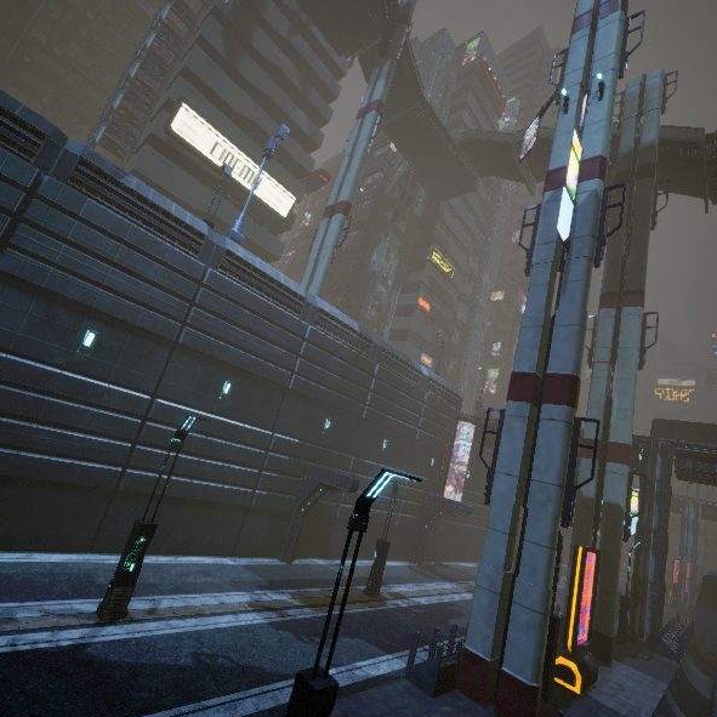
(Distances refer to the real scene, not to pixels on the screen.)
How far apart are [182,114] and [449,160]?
26737mm

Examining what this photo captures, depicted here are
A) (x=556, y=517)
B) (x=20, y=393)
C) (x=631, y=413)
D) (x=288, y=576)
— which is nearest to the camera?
(x=556, y=517)

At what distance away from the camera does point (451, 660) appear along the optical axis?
11.9 m

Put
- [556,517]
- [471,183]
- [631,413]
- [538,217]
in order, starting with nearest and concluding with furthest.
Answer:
[556,517]
[538,217]
[631,413]
[471,183]

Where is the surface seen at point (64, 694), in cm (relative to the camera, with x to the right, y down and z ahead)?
(-565, 646, 743)

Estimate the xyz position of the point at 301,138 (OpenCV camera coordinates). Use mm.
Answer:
(-5269, -20275, 35930)

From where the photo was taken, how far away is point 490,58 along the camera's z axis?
56297mm

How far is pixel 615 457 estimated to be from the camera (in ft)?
66.2

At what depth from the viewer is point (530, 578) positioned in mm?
11502

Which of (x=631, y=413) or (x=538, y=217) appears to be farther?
(x=631, y=413)

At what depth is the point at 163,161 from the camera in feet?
87.0

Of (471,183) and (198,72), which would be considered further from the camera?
(471,183)

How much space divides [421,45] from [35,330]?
60.5 metres

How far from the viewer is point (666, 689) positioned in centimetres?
1683

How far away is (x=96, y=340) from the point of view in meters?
14.1

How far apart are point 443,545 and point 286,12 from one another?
156ft

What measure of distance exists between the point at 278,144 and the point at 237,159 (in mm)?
5242

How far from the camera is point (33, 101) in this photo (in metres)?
42.8

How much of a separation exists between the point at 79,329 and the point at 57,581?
8086 millimetres

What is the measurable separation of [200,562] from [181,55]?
121ft

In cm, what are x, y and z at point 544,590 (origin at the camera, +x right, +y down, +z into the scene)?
(536, 669, 1119)

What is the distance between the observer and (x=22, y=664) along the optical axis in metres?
7.90

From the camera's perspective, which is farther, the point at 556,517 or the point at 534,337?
the point at 534,337
